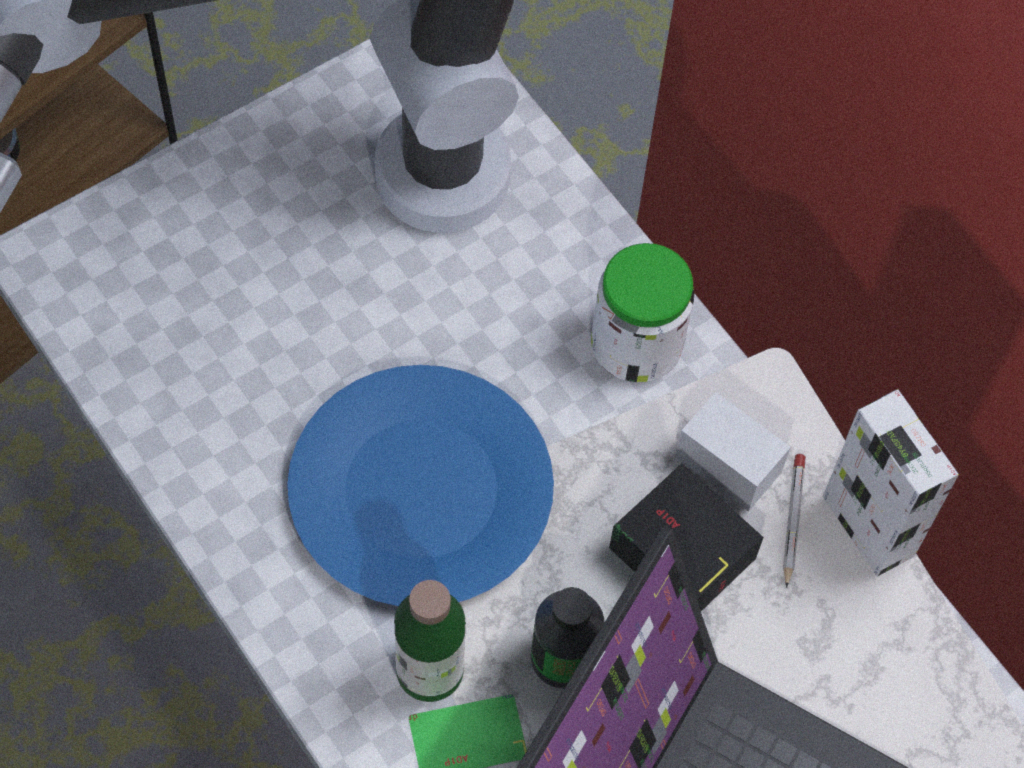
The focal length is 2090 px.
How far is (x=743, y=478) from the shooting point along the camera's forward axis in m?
1.709

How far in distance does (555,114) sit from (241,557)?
4.761ft

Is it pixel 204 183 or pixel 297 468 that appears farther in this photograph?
pixel 204 183

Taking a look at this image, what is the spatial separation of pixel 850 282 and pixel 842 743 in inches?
29.26

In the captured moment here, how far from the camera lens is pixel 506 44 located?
308.7 cm

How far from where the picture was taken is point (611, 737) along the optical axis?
5.048 feet

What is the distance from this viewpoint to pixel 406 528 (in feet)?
5.662

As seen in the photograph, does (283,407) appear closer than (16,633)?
Yes

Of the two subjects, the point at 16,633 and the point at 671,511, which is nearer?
the point at 671,511

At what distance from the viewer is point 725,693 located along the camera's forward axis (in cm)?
166.2

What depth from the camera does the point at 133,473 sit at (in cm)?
174.4

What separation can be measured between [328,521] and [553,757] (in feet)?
1.136

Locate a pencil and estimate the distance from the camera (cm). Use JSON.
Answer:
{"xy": [793, 516], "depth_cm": 173.8}

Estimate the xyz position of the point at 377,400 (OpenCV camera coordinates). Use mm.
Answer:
(-114, 14, 1770)

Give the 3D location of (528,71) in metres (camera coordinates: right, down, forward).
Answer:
(0.024, -0.458, 3.066)

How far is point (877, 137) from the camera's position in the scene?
2.059 metres

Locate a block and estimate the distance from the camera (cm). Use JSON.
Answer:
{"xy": [732, 451], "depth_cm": 171.5}

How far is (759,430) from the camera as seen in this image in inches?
67.91
